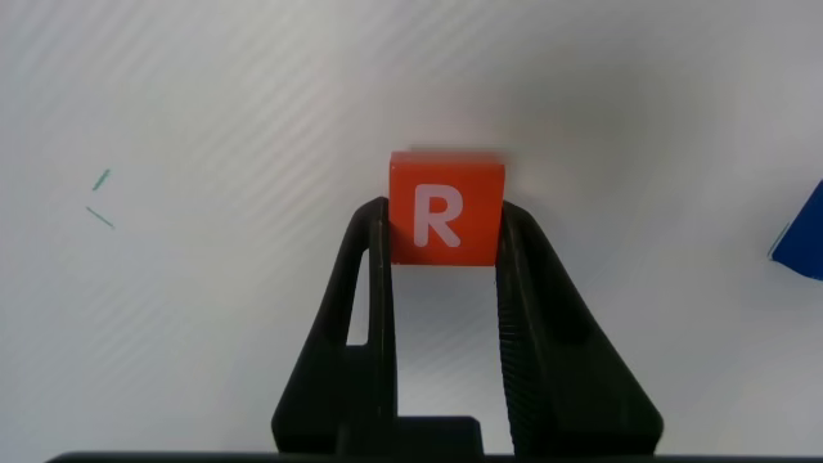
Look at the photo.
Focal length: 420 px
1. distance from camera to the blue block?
134 mm
